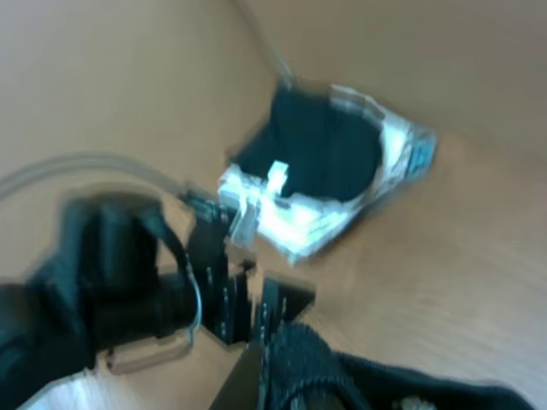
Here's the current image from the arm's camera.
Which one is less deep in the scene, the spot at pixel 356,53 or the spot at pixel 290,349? spot at pixel 290,349
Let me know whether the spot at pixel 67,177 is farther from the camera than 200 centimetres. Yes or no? no
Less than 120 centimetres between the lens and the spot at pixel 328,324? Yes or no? yes
